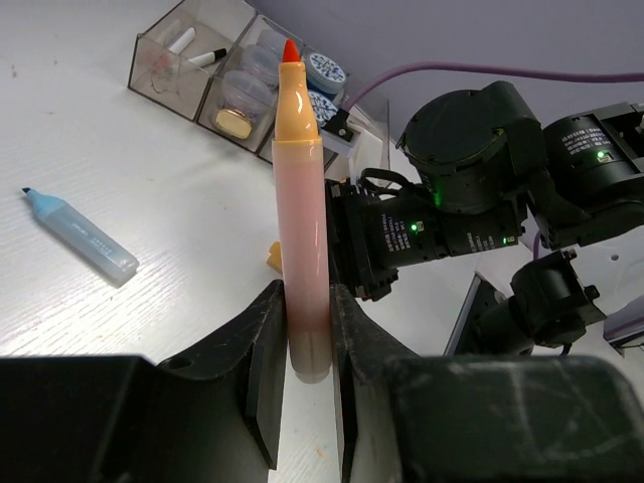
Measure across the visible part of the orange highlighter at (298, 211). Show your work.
Physical size ≈ 1.4 cm
Endpoints: (278, 212), (324, 210)
Size in the image = √((324 − 278)² + (212 − 210)²) = 46 px
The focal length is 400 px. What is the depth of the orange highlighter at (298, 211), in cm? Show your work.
Distance = focal length × physical size / size in the image = 400 × 1.4 / 46 = 12.2 cm
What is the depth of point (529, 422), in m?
0.031
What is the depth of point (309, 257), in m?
0.122
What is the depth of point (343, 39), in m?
0.715
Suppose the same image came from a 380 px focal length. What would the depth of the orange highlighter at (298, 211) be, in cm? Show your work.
Distance = focal length × physical size / size in the image = 380 × 1.4 / 46 = 11.6 cm
